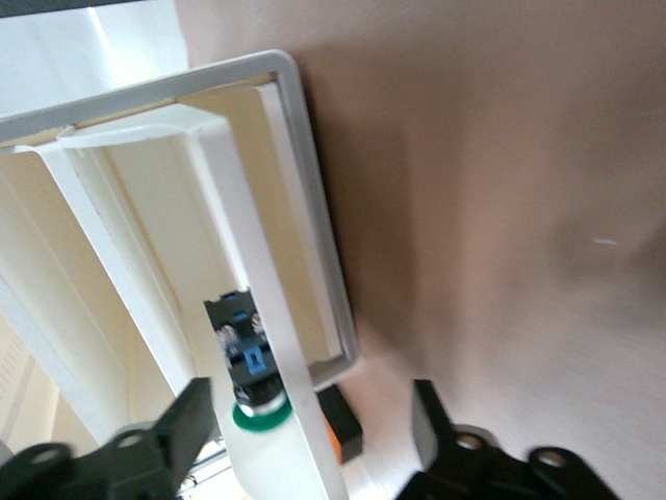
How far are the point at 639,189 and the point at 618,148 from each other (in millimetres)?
13

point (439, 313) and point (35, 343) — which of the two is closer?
point (439, 313)

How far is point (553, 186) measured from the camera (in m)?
0.135

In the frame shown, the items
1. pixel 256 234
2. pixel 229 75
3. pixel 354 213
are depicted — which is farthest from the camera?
pixel 354 213

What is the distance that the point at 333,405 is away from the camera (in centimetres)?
51.2

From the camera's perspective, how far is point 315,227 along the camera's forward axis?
1.050 feet

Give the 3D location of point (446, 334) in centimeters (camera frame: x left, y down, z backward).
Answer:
(-6.4, 4.6, -23.2)

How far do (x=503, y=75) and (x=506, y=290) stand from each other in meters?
0.087

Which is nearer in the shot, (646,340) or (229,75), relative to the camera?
(646,340)

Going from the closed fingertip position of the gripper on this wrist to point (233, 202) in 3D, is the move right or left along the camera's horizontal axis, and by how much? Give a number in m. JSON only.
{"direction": "left", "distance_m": 0.026}

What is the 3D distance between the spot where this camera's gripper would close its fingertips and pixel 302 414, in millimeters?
37

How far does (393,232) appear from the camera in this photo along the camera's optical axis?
0.246 meters

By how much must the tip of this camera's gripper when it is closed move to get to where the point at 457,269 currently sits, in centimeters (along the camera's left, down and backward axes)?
(-7.0, -5.5, -3.6)

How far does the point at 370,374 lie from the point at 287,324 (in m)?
0.234

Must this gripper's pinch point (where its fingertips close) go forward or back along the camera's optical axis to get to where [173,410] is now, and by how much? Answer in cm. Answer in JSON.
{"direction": "back", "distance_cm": 3.7}

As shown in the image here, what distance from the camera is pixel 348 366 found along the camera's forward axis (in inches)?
15.27

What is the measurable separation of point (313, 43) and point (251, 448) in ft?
0.843

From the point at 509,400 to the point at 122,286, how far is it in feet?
0.779

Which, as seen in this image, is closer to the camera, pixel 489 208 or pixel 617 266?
pixel 617 266

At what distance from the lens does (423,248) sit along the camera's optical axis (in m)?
0.223

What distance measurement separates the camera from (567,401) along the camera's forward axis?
0.537 feet

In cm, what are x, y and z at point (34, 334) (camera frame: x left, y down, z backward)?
(19.7, 5.2, -26.1)

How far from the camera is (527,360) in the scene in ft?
0.582

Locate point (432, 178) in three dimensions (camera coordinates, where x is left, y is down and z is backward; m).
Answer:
(-0.046, -0.036, -0.193)

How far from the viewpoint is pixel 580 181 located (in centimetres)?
12.5

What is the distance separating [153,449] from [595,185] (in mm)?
147

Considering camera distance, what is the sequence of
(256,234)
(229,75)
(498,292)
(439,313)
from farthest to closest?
(229,75) → (439,313) → (498,292) → (256,234)
